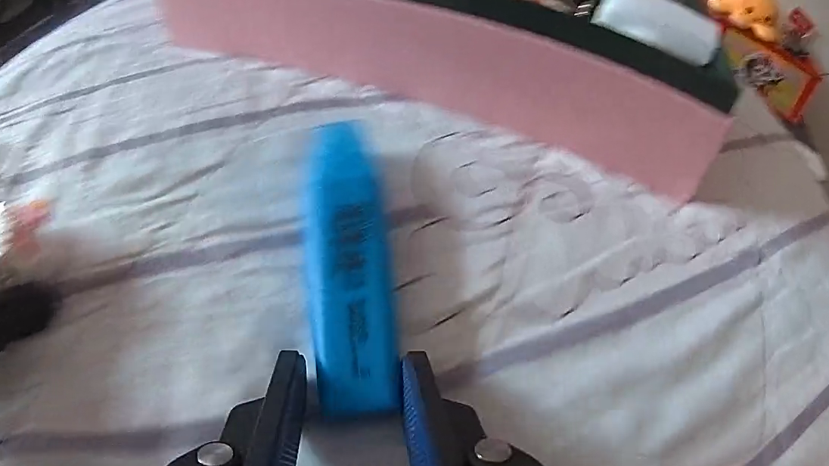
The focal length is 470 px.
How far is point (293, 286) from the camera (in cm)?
14.2
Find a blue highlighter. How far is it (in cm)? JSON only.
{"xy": [352, 262], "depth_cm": 12.9}
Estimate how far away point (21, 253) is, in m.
0.130
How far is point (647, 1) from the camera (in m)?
0.152
